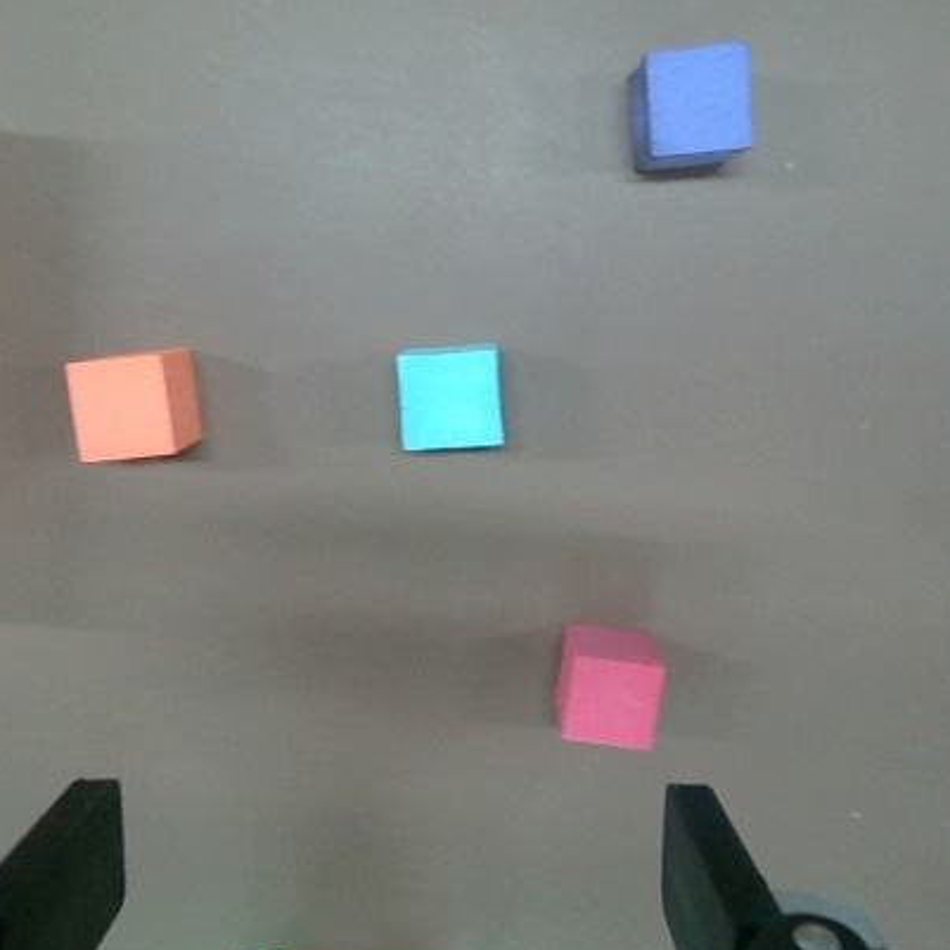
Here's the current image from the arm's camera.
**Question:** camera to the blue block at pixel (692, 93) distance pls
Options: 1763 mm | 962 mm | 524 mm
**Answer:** 524 mm

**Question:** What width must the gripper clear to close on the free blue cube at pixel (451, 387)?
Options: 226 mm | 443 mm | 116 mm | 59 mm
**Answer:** 59 mm

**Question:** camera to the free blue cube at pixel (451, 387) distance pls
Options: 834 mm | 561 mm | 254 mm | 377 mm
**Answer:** 561 mm

